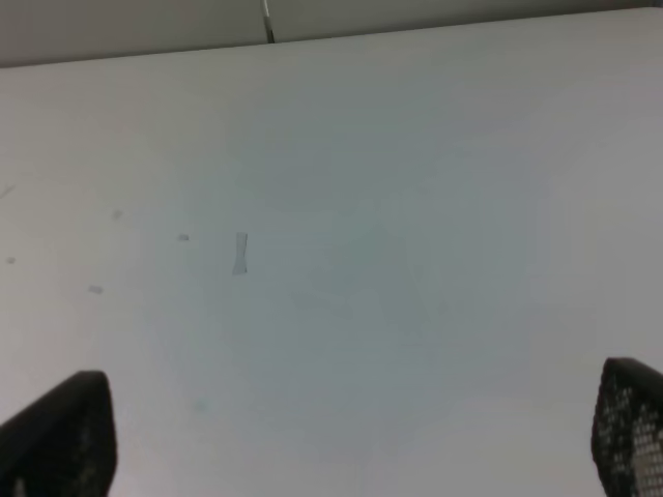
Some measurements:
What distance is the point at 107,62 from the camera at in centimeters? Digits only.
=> 66.1
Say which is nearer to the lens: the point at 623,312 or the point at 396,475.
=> point at 396,475
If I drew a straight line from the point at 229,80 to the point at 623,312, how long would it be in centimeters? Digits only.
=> 41.4
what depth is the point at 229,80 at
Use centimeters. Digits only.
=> 62.4
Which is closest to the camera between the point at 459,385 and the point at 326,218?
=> point at 459,385
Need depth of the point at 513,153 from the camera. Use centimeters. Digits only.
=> 52.4
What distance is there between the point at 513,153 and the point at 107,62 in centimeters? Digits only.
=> 42.3
